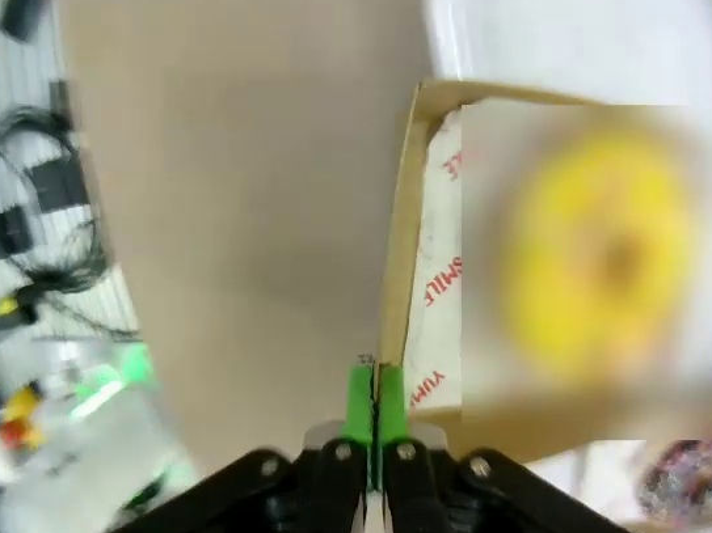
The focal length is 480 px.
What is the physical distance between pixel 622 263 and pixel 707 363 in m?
0.11

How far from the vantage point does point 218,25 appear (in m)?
0.24

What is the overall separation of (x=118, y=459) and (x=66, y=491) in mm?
83

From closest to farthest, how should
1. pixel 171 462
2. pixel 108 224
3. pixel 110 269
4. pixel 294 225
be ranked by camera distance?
pixel 294 225 → pixel 108 224 → pixel 110 269 → pixel 171 462

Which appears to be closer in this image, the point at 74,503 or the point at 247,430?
the point at 247,430

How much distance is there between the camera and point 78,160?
428 mm

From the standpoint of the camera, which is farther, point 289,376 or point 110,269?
point 110,269

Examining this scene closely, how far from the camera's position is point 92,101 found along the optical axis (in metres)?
0.27

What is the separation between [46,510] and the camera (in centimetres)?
35.3

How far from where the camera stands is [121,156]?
279 mm

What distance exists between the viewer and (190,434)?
1.171 ft

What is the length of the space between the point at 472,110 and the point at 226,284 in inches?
7.41

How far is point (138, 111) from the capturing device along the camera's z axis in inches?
10.45

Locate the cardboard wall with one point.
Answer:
[399,270]

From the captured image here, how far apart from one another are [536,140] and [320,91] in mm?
116

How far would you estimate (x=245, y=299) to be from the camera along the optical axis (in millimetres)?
299

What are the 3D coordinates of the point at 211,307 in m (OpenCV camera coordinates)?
(-0.096, 0.027, 0.306)

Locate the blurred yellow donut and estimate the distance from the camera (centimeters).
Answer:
[601,270], 20.9 centimeters

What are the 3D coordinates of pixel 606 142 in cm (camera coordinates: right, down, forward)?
(11.7, -5.8, 19.5)
